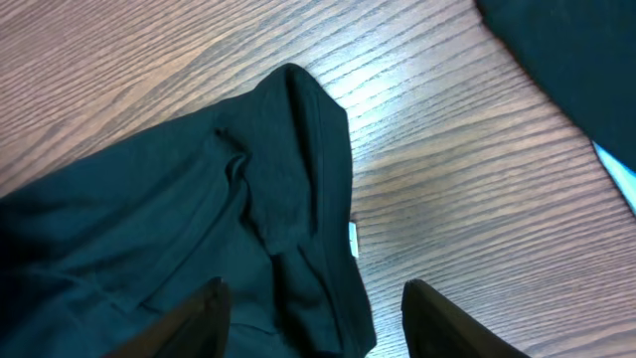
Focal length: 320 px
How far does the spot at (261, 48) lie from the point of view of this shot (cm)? 23.4 cm
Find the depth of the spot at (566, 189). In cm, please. 20.9 cm
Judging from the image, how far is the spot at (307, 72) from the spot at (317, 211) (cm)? 9.7 cm
